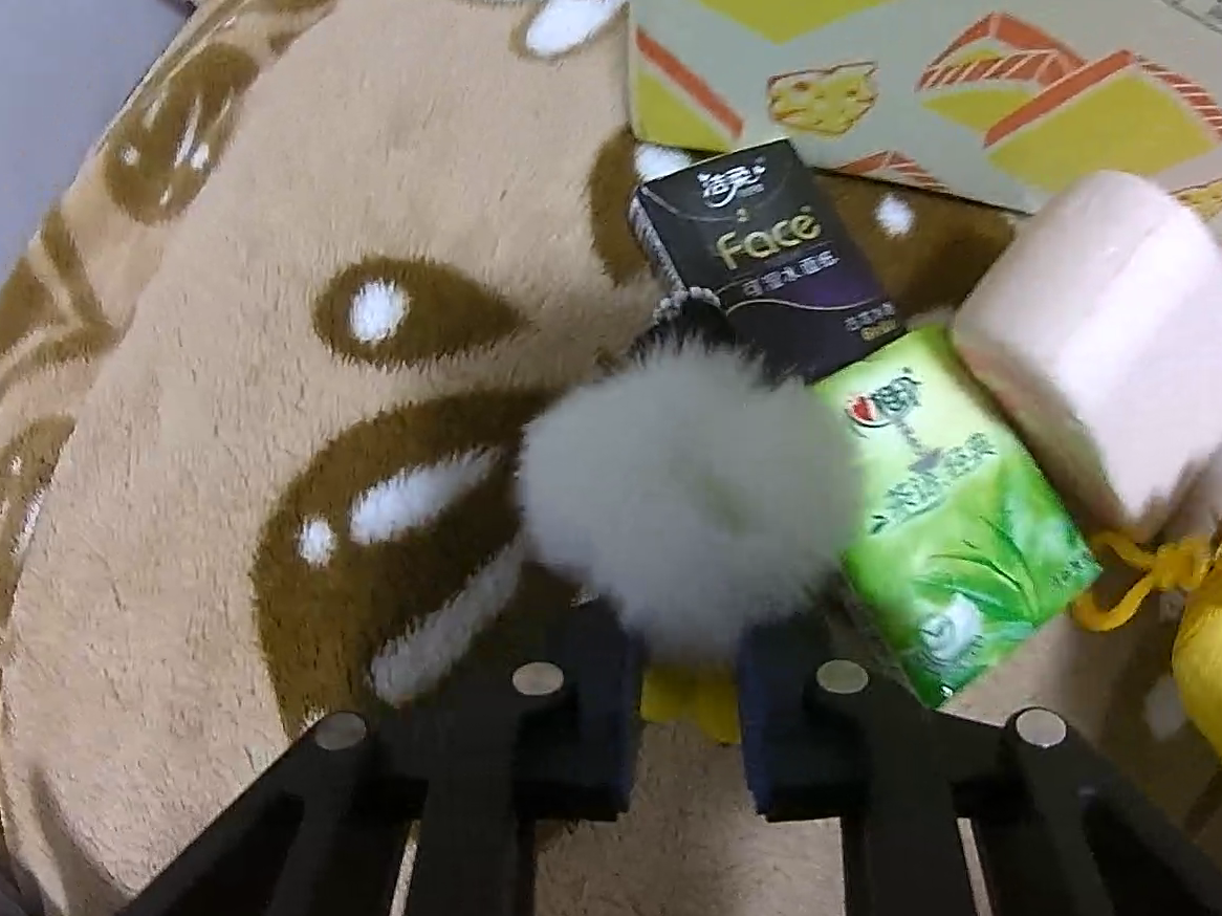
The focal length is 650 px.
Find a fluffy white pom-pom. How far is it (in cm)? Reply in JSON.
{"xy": [688, 492], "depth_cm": 9.2}
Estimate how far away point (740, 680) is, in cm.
8.4
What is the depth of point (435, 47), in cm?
20.1
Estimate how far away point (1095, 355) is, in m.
0.098
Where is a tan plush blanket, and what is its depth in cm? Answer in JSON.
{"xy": [226, 334], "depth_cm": 16.1}
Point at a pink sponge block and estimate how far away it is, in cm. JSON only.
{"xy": [1107, 345], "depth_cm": 9.8}
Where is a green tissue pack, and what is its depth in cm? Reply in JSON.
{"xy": [960, 513], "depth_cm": 12.5}
